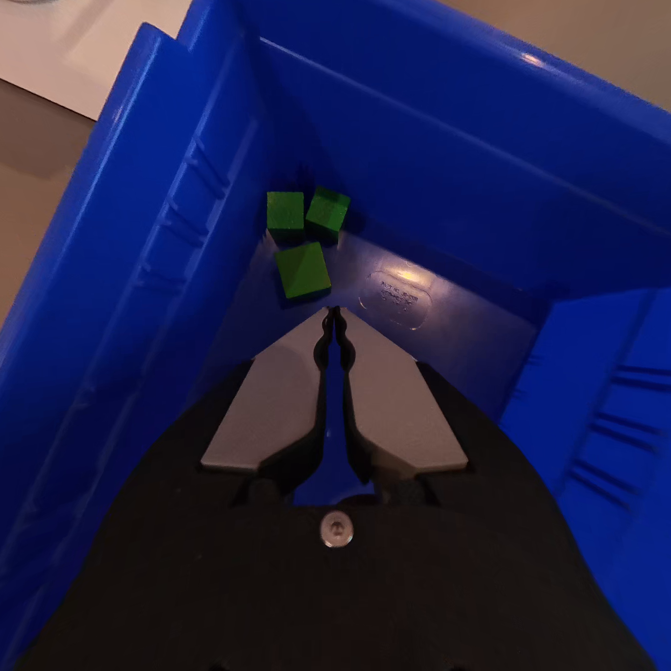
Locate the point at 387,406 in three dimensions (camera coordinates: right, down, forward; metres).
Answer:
(0.014, 0.020, 0.079)

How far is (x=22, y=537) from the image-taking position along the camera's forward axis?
0.323 ft

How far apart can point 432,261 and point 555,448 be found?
0.12 meters

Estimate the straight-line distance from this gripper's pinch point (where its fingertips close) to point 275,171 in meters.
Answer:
0.08

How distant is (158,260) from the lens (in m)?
0.10

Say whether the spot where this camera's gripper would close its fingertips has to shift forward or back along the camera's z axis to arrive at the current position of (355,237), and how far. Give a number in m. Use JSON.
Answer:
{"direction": "forward", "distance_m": 0.022}

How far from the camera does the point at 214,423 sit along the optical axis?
7.3cm

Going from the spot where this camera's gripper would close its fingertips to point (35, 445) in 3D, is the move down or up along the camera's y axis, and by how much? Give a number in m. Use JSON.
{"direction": "down", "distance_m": 0.049}

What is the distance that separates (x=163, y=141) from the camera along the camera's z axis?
86 mm

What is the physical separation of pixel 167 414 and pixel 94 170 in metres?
0.12

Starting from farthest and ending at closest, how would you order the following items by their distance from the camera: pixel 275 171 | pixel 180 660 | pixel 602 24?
pixel 602 24
pixel 275 171
pixel 180 660

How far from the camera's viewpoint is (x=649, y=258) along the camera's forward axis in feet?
0.37

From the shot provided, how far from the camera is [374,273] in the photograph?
17.5cm

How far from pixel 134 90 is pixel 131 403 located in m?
0.11

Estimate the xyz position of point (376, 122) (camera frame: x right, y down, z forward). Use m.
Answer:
(0.016, -0.083, 0.110)

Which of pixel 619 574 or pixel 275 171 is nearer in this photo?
pixel 619 574

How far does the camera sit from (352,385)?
86 millimetres

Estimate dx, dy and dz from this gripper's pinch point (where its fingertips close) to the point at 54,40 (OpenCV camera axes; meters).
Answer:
(-0.169, -0.163, 0.017)

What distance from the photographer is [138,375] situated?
0.394ft

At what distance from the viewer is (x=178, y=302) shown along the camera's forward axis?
12.4 centimetres

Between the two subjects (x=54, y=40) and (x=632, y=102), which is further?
(x=54, y=40)

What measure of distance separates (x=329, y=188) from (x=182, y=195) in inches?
3.41

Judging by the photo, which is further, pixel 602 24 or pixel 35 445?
pixel 602 24

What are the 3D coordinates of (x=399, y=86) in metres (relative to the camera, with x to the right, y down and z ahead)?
(0.021, -0.083, 0.094)

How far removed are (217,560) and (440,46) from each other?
132mm

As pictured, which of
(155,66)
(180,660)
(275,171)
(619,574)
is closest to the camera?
(180,660)

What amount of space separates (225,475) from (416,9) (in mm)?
127
